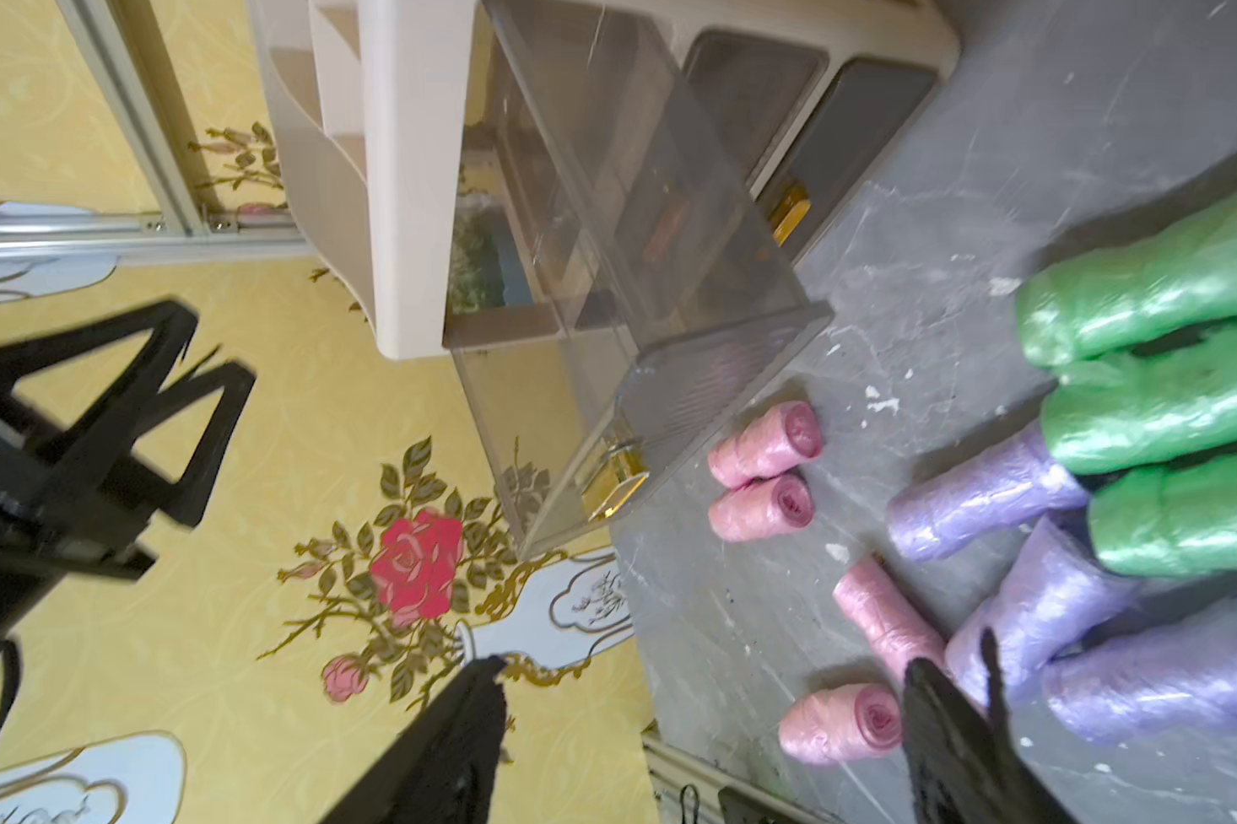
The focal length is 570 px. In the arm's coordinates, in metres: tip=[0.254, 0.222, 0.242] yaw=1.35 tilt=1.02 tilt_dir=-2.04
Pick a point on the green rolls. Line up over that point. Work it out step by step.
Green rolls: at (1227, 390)
Spot straight below the gripper: (1179, 440)
Gap right in the image ≈ 0.010 m
Gap up in the image ≈ 0.020 m
Image right, in the arm's axes = (cos(yaw), sin(yaw)) = (cos(1.35), sin(1.35)) = (0.219, 0.976)
Image up, in the arm's axes = (-sin(yaw), cos(yaw)) = (-0.976, 0.219)
Move = gap right * image right + gap up * image up = 0.010 * (0.219, 0.976) + 0.020 * (-0.976, 0.219) = (-0.017, 0.014) m
Goal = tip + move = (0.254, 0.222) + (-0.017, 0.014) = (0.237, 0.236) m
Distance to move = sqrt((-0.017)^2 + 0.014^2) = 0.022 m
Lined up before the move (within 0.02 m)? 0.022 >= 0.02, so no
